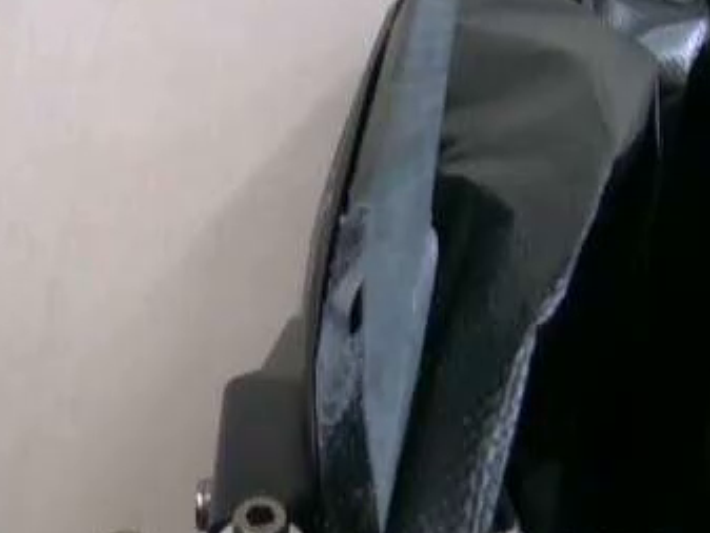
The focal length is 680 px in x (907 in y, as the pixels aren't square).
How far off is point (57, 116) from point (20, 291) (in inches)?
2.86

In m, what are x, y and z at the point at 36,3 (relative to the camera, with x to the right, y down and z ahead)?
(-0.145, -0.090, 0.307)

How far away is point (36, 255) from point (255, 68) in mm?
133

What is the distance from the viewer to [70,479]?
1.245ft

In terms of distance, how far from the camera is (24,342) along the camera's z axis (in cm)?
34.8

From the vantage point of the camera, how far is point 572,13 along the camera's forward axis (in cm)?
13.1

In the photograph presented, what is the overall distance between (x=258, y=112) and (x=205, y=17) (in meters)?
0.044

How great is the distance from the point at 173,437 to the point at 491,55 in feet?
1.048

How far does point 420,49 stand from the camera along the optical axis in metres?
0.113

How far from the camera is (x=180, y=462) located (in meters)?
0.401

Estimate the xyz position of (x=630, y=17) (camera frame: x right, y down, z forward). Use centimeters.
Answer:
(5.6, -3.8, 15.2)

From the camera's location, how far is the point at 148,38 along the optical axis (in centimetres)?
32.9

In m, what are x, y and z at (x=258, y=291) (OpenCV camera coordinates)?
(-0.056, 0.011, 0.387)

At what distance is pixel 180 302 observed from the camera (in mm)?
373

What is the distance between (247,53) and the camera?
0.348 m

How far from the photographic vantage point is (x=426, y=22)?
0.116 metres
